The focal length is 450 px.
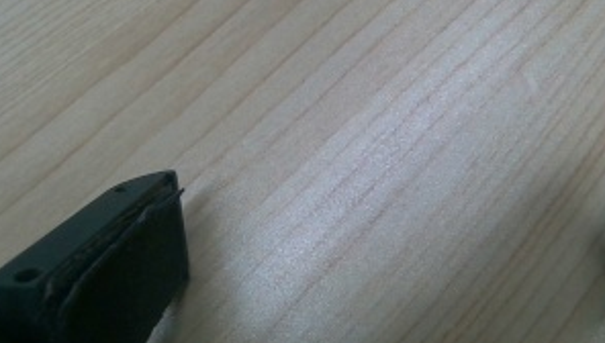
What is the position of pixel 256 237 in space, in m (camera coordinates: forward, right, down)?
(0.103, -0.010, 0.015)

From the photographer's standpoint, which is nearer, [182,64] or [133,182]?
[133,182]

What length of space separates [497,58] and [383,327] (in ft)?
0.236

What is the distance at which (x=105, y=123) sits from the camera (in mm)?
116

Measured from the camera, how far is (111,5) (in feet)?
0.413

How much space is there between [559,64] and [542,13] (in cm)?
1.6

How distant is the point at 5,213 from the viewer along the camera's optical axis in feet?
0.367

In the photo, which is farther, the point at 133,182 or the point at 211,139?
the point at 211,139

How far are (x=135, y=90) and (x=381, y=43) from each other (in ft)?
0.209

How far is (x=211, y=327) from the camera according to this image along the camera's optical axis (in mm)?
98

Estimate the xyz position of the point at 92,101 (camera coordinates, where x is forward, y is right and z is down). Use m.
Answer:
(0.118, -0.052, -0.018)

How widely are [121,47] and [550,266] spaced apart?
11.8cm

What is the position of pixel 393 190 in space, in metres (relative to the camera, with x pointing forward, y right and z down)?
(0.102, 0.021, 0.004)

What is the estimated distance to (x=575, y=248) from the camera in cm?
9.2

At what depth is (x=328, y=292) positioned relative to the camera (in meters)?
0.097

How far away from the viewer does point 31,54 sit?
12.4 cm

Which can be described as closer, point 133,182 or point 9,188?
point 133,182

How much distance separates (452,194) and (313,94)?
0.042 metres

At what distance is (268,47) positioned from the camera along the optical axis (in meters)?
0.117

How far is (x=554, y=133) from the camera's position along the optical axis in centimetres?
10.0

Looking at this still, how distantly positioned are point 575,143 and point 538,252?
0.028 metres
